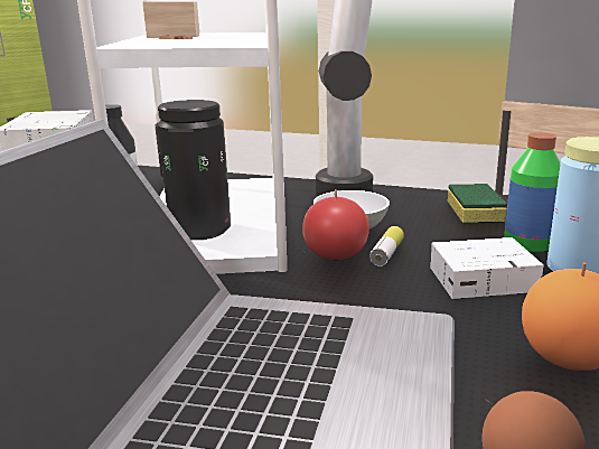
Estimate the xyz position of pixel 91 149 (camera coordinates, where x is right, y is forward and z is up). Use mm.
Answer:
(-168, 479, 61)

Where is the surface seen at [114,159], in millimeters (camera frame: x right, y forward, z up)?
(-155, 497, 55)

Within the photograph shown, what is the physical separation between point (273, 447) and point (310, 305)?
0.178 metres

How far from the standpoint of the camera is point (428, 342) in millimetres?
453

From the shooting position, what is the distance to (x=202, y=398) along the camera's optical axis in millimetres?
399

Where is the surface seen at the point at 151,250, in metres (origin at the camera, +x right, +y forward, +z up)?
(-0.120, 0.480, -0.021)

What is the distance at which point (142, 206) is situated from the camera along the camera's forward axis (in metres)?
0.498

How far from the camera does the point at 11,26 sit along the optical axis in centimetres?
63.6

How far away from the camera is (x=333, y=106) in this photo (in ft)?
2.563

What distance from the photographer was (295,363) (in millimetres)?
433

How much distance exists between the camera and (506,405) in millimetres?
318

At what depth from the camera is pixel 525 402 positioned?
12.32 inches

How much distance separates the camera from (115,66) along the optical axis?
0.532 m
